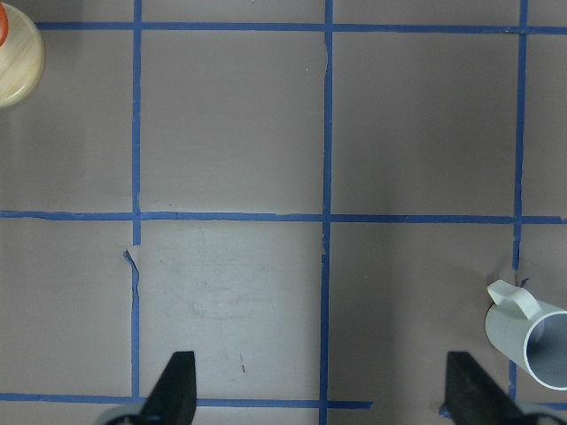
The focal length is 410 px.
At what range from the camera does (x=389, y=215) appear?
516 mm

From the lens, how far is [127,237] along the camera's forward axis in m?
0.519

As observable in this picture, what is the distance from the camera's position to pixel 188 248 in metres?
0.519

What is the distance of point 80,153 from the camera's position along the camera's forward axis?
1.694 ft

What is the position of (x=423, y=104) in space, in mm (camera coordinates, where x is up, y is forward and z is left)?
(137, 512, -172)

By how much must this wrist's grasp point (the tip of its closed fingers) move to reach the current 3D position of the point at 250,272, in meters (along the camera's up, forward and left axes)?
(-0.016, 0.359, 0.057)

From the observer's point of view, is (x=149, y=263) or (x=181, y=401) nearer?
(x=181, y=401)

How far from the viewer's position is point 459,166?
51.3cm

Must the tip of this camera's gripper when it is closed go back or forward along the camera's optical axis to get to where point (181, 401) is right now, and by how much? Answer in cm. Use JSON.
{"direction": "back", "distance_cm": 3.4}

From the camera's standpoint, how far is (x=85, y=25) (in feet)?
1.680

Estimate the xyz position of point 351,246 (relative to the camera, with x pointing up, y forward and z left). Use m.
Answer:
(-0.041, 0.517, -0.082)

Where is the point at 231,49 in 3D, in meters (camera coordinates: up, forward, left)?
(0.206, 0.512, 0.067)

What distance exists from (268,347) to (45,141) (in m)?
0.384

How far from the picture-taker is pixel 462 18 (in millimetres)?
509

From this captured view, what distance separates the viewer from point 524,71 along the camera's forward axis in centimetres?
51.0

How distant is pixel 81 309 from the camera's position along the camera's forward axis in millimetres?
522

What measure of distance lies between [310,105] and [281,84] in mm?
45

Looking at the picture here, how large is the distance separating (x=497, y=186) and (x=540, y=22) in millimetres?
210

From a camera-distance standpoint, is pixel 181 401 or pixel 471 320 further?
pixel 471 320

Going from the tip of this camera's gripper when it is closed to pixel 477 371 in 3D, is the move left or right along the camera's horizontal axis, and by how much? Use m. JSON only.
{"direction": "right", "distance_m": 0.047}

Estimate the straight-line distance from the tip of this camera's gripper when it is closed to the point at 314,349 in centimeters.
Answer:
37.9

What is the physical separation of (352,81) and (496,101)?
0.596 ft

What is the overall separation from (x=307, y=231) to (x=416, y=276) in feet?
0.487

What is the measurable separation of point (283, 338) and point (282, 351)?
0.016 meters
